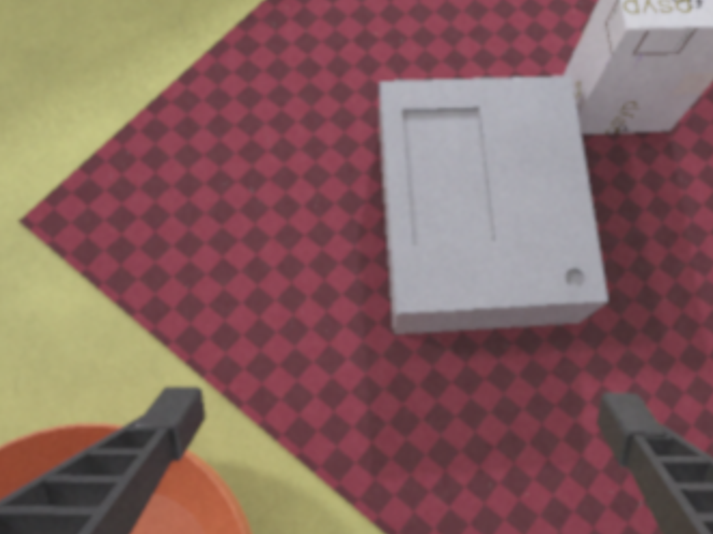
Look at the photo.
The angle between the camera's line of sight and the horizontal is 70°.
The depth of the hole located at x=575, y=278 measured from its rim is 0.4cm.
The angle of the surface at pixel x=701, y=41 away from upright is 0°.
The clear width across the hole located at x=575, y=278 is 1.1cm.
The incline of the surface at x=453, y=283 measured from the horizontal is 0°.
